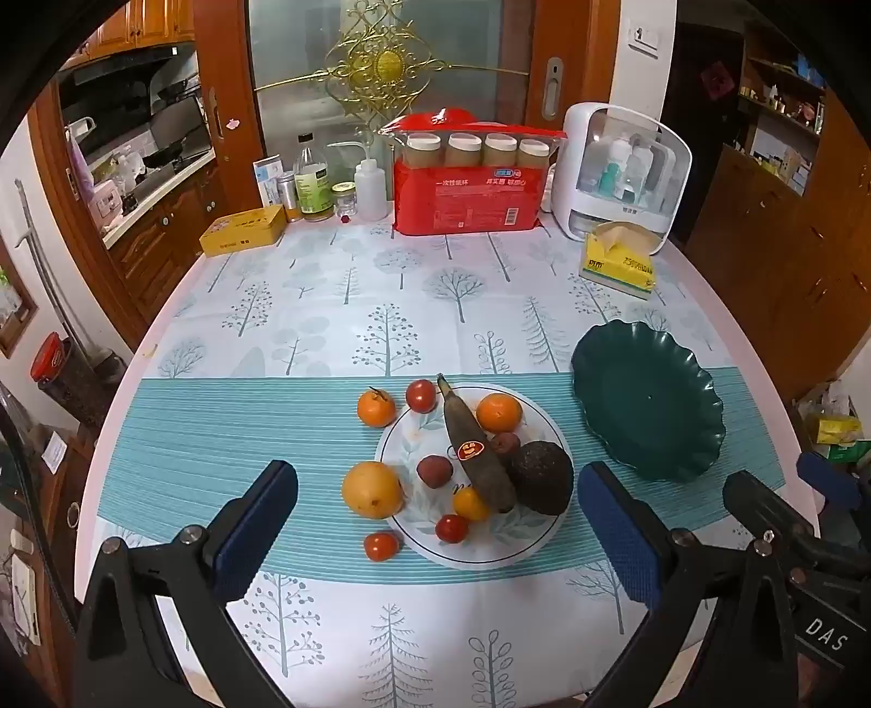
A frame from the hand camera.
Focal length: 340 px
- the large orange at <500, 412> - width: 4.7 cm
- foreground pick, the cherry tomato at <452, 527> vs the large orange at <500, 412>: The cherry tomato
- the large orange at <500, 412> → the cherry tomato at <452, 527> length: 12.1 cm
